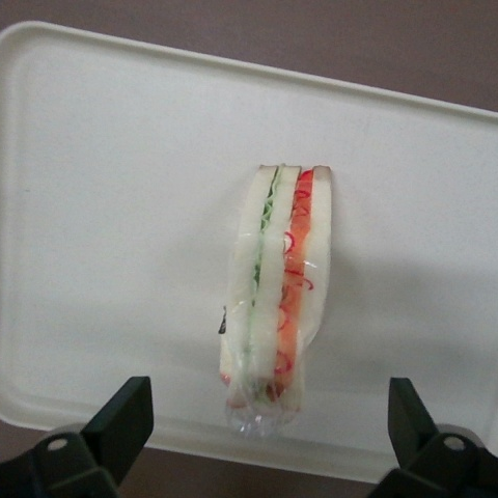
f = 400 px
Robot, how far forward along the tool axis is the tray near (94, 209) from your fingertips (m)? 0.112 m
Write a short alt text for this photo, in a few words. Wrapped sandwich on a pale tray
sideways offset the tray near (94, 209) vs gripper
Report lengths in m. left 0.124 m
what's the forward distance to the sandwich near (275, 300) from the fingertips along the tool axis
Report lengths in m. 0.038 m
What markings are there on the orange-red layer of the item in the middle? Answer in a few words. Curly red lines
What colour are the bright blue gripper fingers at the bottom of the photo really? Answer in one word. Black
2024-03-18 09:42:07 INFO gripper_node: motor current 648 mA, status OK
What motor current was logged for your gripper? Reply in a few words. 648 mA
